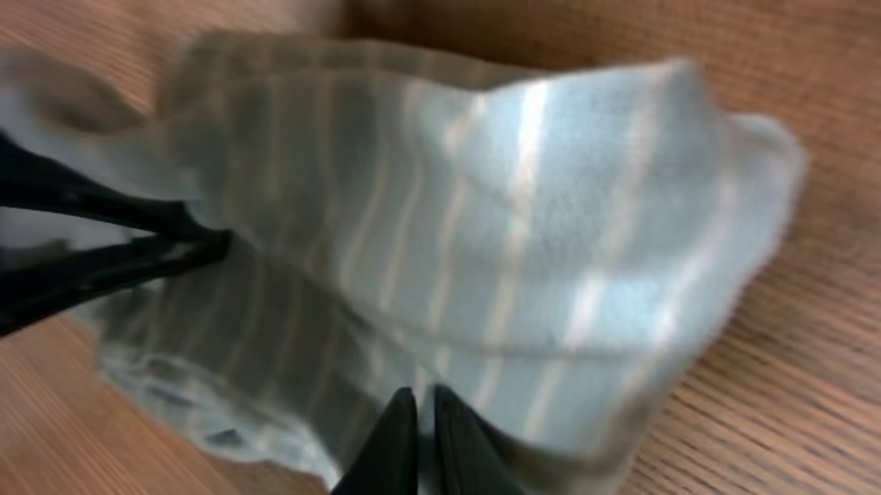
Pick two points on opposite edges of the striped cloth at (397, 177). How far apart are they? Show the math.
Real size: about 8.1 cm
Opposite edges: (383, 404), (406, 47)
Size in the image = sqrt((406 - 383)^2 + (404 - 47)^2) = 358 px
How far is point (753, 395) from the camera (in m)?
0.079
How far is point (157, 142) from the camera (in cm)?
10.3
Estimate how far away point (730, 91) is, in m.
0.073
